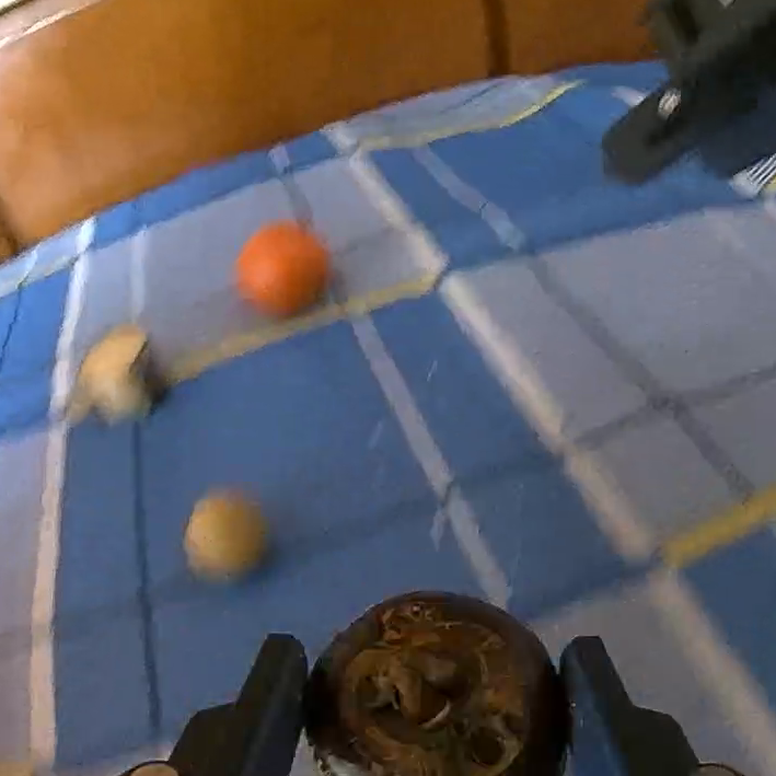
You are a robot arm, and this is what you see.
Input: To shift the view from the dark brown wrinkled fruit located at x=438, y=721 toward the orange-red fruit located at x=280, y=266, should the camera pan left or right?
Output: Left.
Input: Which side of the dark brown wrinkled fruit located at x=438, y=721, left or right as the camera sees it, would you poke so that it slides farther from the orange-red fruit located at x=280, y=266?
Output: Left.
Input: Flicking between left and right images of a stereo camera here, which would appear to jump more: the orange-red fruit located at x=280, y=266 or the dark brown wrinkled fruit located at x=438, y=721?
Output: The dark brown wrinkled fruit.
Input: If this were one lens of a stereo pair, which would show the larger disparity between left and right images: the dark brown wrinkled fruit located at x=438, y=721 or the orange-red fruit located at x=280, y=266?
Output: The dark brown wrinkled fruit.
